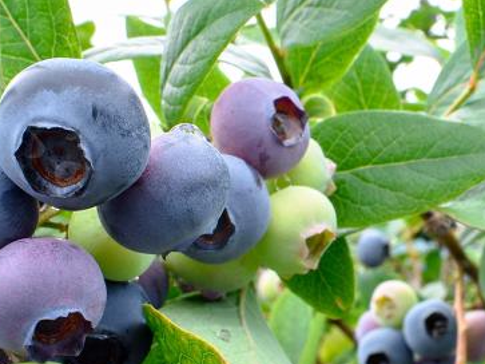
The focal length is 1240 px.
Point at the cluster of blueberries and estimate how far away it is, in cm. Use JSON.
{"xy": [74, 240], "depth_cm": 14.0}
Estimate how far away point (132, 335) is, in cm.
14.2
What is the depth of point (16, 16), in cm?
14.5
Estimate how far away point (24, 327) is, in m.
0.124
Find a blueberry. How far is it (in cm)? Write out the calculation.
Position in the image: (71, 133)
Opposite edges: (0, 102), (143, 166)
Size in the image = √((143 − 0)² + (166 − 102)²) = 157 px
Actual size ≈ 1.6 cm
Distance = focal length × actual size / size in the image = 1240 × 1.6 / 157 = 12.6 cm
